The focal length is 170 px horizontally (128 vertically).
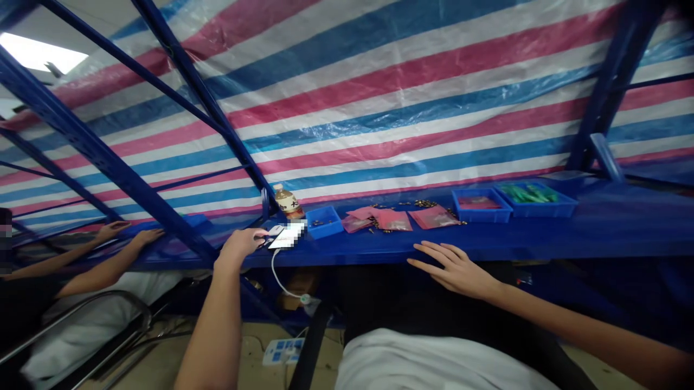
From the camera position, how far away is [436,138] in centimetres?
57.6

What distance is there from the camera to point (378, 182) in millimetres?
712

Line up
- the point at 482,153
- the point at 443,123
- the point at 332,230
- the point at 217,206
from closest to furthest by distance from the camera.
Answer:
the point at 332,230
the point at 443,123
the point at 482,153
the point at 217,206

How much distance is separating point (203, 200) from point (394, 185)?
37.82 inches

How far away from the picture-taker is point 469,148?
1.984 feet

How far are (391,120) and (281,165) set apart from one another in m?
0.506

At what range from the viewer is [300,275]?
0.896 meters

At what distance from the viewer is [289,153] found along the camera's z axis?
713 millimetres

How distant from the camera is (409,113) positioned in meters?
0.559

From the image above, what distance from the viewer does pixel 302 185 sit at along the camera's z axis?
798 mm

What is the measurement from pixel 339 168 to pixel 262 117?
0.381 metres

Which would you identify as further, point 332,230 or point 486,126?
point 486,126

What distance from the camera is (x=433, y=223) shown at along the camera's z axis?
0.428 m

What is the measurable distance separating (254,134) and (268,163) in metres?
0.155

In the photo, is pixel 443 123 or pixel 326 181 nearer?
pixel 443 123

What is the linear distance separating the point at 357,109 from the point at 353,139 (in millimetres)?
122

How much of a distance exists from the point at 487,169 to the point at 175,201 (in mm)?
1463

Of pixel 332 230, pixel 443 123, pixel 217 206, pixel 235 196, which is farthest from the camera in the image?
pixel 217 206

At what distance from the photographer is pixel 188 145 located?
2.576ft

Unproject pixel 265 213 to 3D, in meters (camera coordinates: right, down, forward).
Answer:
(-0.359, 0.100, 0.756)

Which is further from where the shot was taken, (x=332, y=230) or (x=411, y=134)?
(x=411, y=134)

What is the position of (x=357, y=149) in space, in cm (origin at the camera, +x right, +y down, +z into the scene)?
(4.4, -22.7, 62.5)

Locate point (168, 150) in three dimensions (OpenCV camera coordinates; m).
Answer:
(-0.863, -0.294, 0.830)
